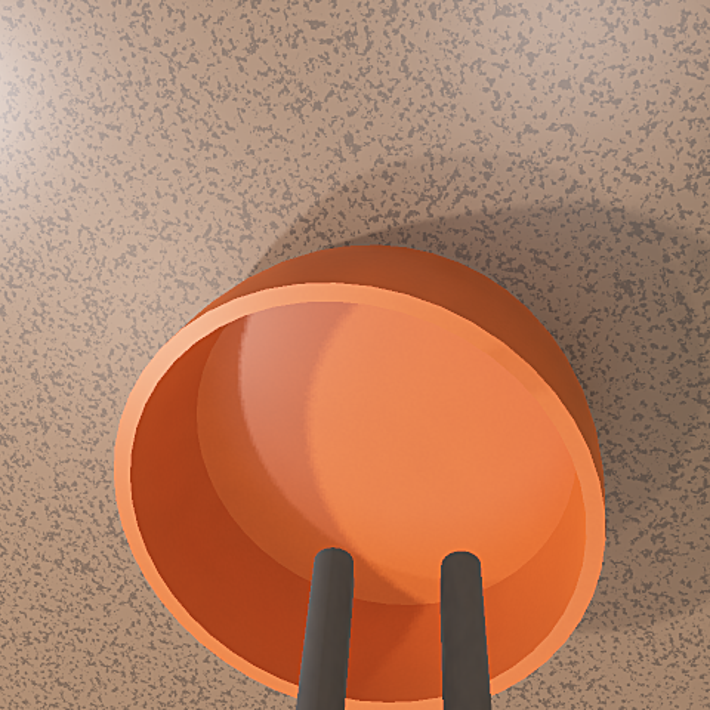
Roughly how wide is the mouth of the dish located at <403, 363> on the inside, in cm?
9

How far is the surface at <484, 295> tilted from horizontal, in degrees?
84

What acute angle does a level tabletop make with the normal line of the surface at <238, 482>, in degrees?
90

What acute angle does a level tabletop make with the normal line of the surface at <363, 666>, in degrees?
2

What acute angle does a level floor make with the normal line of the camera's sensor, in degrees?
63

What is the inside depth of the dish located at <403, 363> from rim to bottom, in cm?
3

